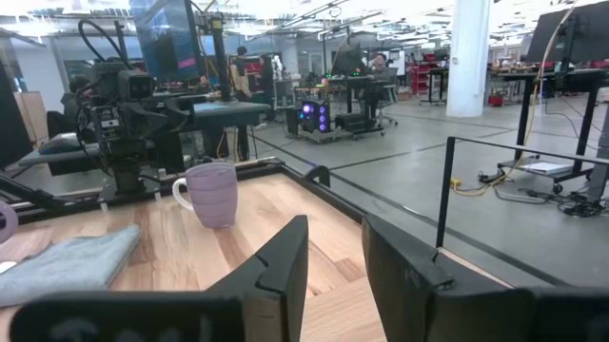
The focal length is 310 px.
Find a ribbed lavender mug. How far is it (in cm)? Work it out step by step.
Pixel: (210, 180)
Endpoints: (202, 164), (209, 227)
Size in pixels = sqrt((209 - 202)^2 + (227 - 164)^2) = 63 px
Actual size ≈ 11.4 cm
Depth = focal length * actual size / size in pixels = 310 * 11.4 / 63 = 56.1 cm
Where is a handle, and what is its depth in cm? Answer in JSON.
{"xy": [185, 204], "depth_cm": 58.5}
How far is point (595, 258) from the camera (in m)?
1.78
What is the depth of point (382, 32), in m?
5.64
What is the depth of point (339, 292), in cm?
36.8
